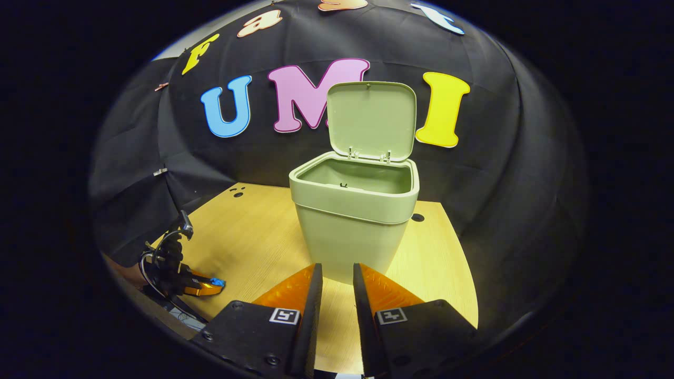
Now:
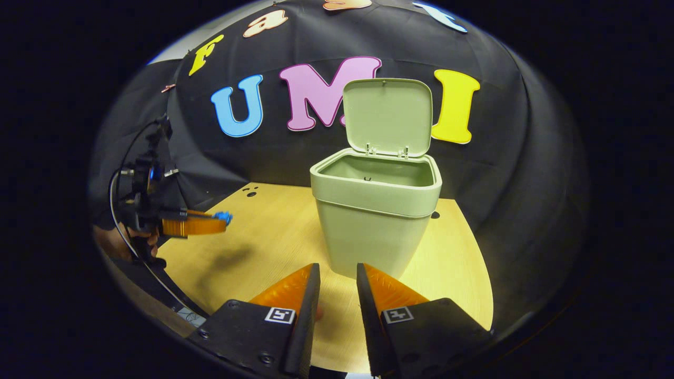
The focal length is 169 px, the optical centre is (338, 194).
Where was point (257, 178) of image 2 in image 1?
[244, 178]
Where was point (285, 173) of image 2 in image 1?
[271, 174]
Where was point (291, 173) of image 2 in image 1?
[277, 174]
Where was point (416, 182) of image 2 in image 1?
[397, 187]
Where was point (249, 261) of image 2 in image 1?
[235, 261]
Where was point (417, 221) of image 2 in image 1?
[394, 227]
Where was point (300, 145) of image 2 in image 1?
[286, 146]
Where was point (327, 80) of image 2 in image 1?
[315, 82]
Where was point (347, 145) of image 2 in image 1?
[330, 148]
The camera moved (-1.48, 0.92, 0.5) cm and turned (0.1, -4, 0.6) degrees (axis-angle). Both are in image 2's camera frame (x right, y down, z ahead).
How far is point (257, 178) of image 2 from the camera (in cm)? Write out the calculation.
Same point in image 1: (244, 178)
Lens distortion: too large to triangulate
Estimated depth ~ 82.0 cm
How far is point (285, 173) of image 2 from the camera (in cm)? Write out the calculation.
Same point in image 1: (271, 174)
Lens distortion: small
With the camera's turn undone = (271, 174) rotated by (-0.1, 4, -0.6) degrees = (284, 175)
Shift in y = 175 - 173 = 2 px, too small to triangulate
Estimated depth ~ 75.2 cm
